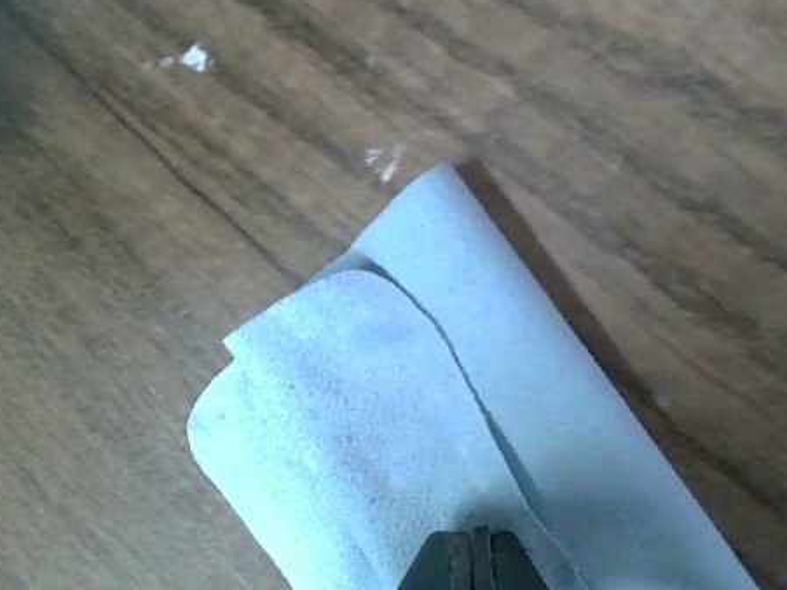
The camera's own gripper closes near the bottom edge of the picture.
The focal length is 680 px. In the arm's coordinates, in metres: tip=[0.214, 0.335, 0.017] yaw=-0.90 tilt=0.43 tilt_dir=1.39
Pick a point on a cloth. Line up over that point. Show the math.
Cloth: at (414, 395)
Going straight down, the gripper lands at: (478, 557)
Gap right in the picture ≈ -0.007 m
Gap up in the picture ≈ 0.025 m
Picture right, in the arm's axes = (cos(yaw), sin(yaw)) = (cos(-0.90), sin(-0.90)) = (0.622, -0.783)
Picture up, in the arm's axes = (-sin(yaw), cos(yaw)) = (0.783, 0.622)
Move = gap right × picture right + gap up × picture up = -0.007 × (0.622, -0.783) + 0.025 × (0.783, 0.622) = (0.015, 0.021) m
Target = tip + move = (0.214, 0.335) + (0.015, 0.021) = (0.229, 0.356) m
Distance to move = √(0.015² + 0.021²) = 0.026 m
Lined up to begin with (within 0.02 m)? 0.026 ≥ 0.02, so no
